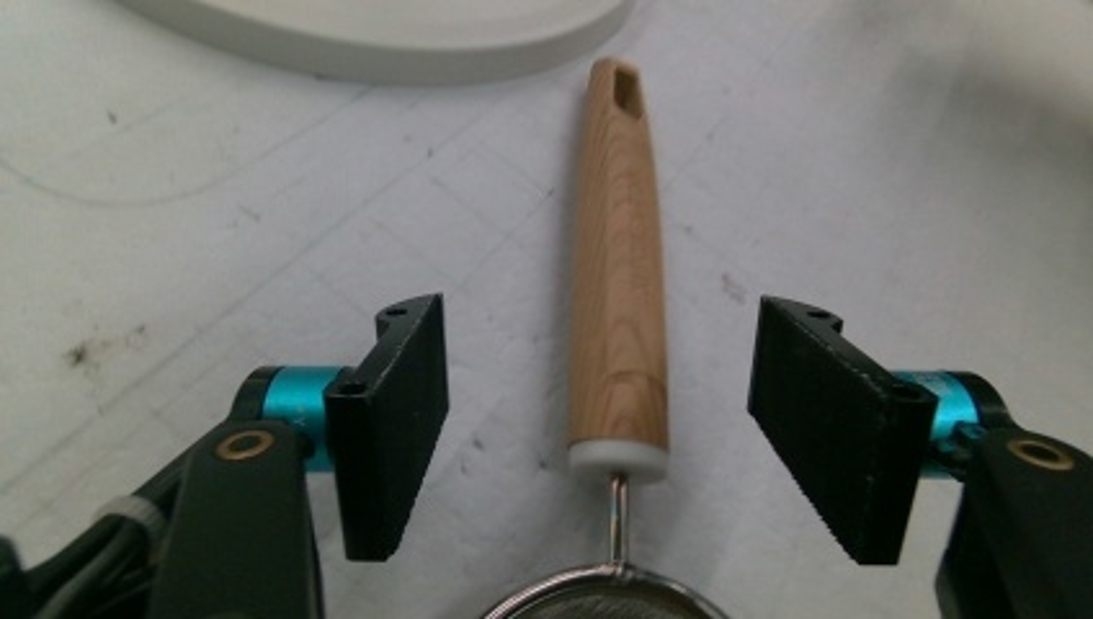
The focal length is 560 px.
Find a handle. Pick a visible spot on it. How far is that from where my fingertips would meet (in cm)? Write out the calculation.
Where the fingertips would meet: pixel (594, 346), depth ≈ 11.4 cm
Handle: pixel (617, 346), depth ≈ 11.3 cm
Ahead = object depth − fingertip depth = 11.3 − 11.4 = -0.1 cm
Right of the fingertips ≈ 0.5 cm
Down from the fingertips ≈ 0.0 cm
Total distance = √(ahead² + right² + down²) = √((-0.1)² + 0.5² + 0.0²) = 0.5 cm
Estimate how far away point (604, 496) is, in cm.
11.8
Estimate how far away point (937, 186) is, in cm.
20.8
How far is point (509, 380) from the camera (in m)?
0.124
